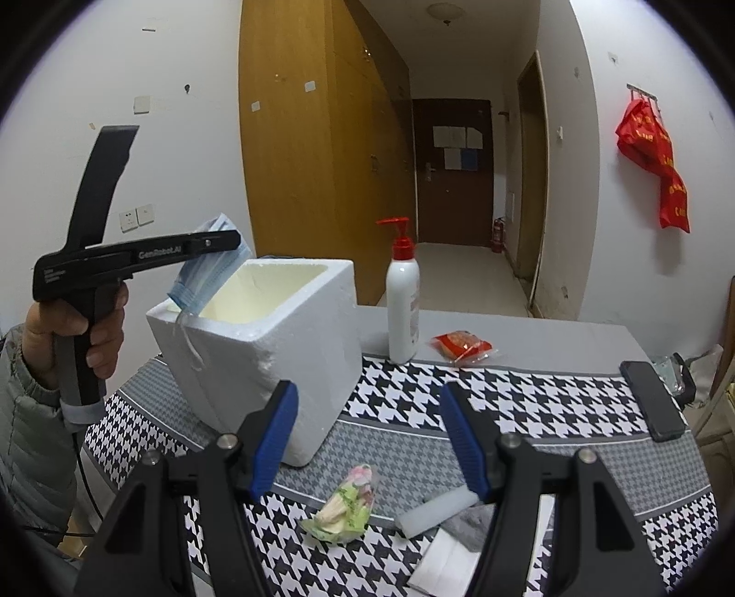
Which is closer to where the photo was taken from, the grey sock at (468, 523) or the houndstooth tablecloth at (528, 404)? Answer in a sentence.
The grey sock at (468, 523) and the houndstooth tablecloth at (528, 404) differ in depth, and the closer of them is the grey sock.
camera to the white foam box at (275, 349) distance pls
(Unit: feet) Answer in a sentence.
The white foam box at (275, 349) has a depth from the camera of 0.6 ft.
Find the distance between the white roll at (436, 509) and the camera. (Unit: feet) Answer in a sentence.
From where the picture was taken, the white roll at (436, 509) is about 0.6 ft away.
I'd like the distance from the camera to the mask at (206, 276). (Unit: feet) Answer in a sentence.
The mask at (206, 276) lies at roughly 0.7 ft from the camera.
